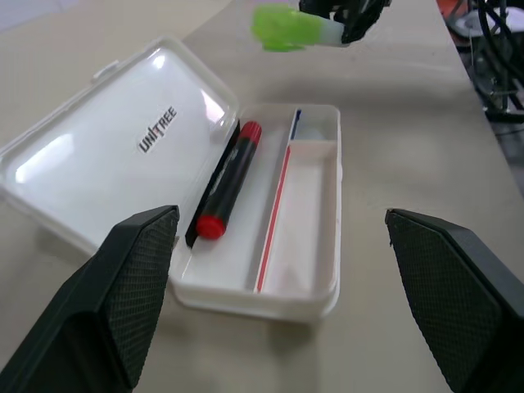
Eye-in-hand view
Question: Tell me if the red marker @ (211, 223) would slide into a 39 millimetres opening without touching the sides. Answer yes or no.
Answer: Yes.

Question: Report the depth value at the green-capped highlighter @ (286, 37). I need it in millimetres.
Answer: 220

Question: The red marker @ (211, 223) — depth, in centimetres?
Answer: 19.0

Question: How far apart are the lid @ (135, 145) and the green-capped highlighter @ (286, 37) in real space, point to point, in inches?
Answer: 4.9

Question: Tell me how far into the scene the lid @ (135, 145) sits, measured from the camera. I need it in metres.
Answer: 0.189

